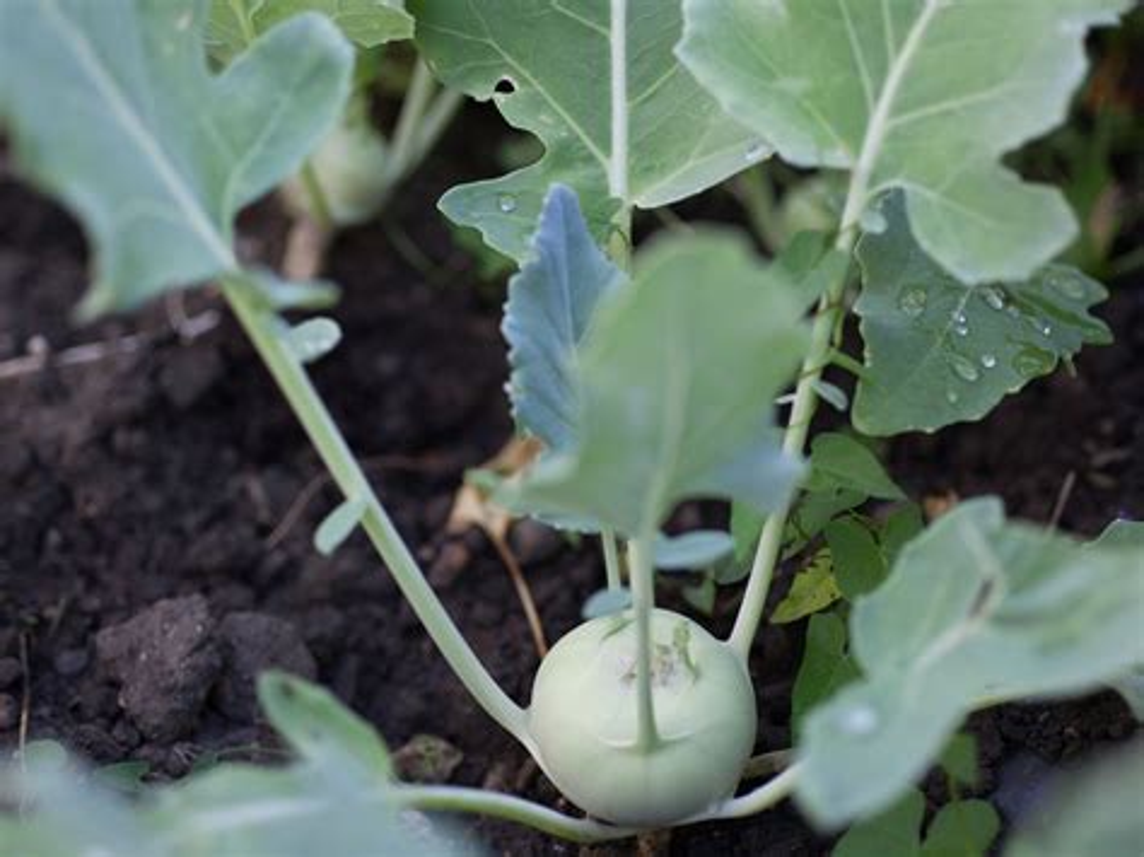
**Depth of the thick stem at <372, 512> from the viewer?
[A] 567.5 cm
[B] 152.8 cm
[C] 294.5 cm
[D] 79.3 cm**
D

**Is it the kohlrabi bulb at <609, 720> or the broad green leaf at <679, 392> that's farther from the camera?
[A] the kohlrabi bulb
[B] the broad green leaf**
A

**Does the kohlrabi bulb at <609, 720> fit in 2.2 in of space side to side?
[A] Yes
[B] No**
B

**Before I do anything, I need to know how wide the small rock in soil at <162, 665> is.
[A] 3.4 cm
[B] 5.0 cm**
B

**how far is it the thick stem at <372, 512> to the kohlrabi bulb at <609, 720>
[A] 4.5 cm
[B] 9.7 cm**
B

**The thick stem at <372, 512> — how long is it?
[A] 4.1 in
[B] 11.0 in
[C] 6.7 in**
C

